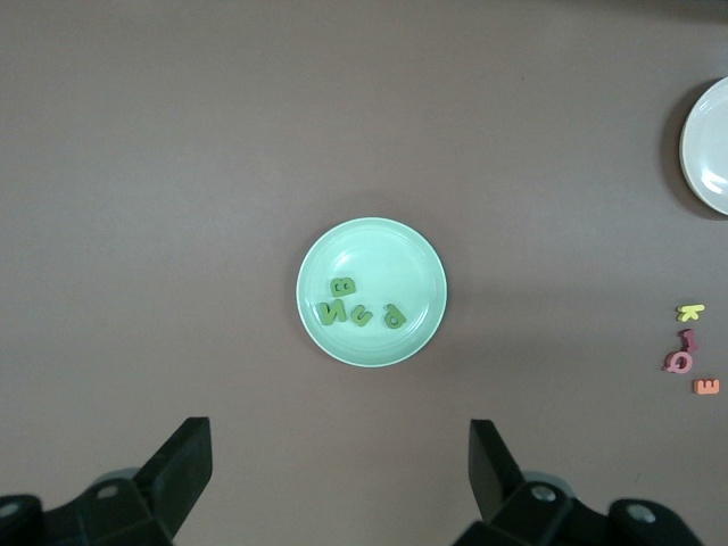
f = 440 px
Is the gripper pointing at the green plate at pixel (x=372, y=284) tightly enough, meaning within 1 centimetre? Write 1 for yes and 0 for no.

0

Is the green plate at pixel (x=372, y=284) still farther away than 96 centimetres along the line the tool tip is pointing? Write 1 for yes and 0 for no.

0

